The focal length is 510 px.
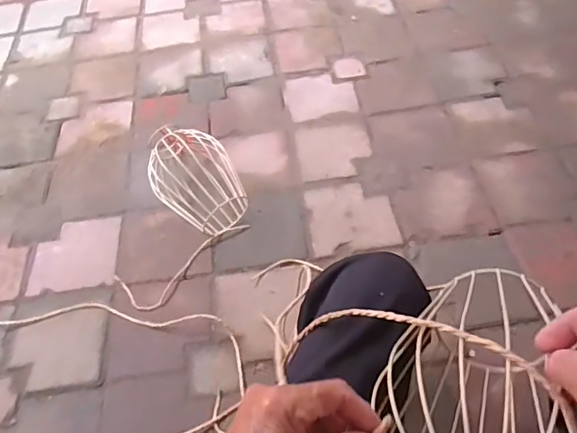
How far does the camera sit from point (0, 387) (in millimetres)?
956

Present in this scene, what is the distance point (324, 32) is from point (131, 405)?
1.193 metres

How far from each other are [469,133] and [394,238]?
14.04 inches

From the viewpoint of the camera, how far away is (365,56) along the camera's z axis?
1.491m

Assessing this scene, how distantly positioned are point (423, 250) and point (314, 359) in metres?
0.693

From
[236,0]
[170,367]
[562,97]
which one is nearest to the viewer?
[170,367]

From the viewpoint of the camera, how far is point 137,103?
1.435 meters

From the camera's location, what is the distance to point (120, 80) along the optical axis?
1512mm

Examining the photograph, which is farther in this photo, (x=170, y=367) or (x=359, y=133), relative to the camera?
(x=359, y=133)

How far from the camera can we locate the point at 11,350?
100.9cm

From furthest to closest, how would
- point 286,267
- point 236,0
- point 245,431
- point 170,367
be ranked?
point 236,0, point 286,267, point 170,367, point 245,431

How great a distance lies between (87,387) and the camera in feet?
3.079

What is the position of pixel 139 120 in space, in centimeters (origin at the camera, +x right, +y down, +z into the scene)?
(-40.5, -26.2, 139.3)

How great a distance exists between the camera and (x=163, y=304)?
102.4cm

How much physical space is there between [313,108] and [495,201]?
51.8cm

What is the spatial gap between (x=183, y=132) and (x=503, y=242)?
2.411ft

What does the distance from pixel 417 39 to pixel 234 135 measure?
2.083 ft

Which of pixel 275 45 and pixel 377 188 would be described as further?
pixel 275 45

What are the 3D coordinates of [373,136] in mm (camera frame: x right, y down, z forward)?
(213, -202, 1291)

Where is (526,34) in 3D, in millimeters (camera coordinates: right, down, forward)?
(678, -516, 1454)

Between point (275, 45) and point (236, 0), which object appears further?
point (236, 0)

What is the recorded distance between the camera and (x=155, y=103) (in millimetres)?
1432

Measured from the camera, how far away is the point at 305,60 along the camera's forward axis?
1499 millimetres
